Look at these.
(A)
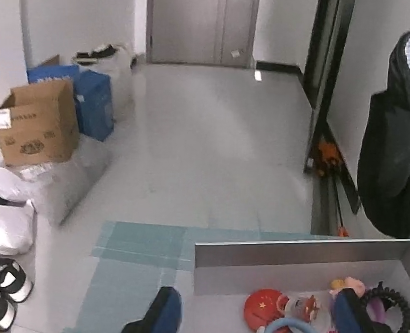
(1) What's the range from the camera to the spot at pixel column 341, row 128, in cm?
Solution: roughly 117.1 cm
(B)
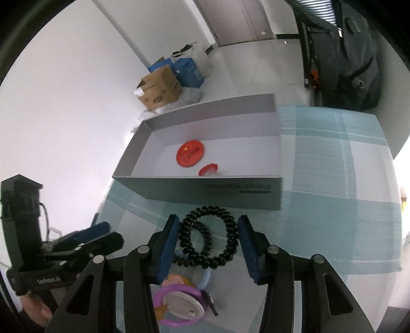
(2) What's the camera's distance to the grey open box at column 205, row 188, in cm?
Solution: roughly 12.6 cm
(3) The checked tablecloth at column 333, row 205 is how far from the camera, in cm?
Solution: roughly 11.3 cm
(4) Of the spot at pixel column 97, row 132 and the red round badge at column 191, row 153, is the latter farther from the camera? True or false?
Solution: false
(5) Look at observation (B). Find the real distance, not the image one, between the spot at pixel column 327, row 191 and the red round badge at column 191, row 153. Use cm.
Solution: roughly 17.0 cm
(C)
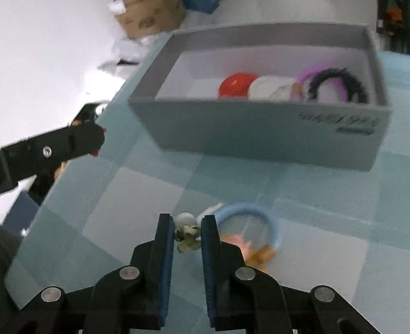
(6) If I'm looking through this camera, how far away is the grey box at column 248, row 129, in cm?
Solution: roughly 16.8 cm
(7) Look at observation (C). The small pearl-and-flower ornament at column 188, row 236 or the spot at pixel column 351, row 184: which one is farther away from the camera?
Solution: the spot at pixel column 351, row 184
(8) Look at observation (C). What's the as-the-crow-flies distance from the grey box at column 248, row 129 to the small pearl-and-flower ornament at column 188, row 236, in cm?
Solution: roughly 8.2 cm
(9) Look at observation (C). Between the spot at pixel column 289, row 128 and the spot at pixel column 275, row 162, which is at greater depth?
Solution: the spot at pixel column 275, row 162
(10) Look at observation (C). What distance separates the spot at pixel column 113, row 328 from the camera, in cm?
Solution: roughly 5.5 cm
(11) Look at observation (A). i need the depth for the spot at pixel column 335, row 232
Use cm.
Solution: roughly 83.9 cm
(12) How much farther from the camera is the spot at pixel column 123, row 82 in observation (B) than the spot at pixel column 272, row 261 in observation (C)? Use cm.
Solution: 70.1 cm
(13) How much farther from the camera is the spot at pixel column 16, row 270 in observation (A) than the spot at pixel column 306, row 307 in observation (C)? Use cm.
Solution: 56.8 cm
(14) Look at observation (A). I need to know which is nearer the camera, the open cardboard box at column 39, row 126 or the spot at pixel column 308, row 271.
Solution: the spot at pixel column 308, row 271
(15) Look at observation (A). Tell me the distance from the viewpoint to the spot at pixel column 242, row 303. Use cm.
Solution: roughly 22.5 cm
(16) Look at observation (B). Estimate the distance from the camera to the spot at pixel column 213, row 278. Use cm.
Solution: roughly 12.8 cm
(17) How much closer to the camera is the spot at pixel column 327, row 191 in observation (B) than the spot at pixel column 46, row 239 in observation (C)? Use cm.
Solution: 9.5 cm
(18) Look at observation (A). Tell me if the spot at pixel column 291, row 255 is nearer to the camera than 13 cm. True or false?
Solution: false
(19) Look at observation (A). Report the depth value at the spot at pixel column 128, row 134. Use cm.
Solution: roughly 138.1 cm
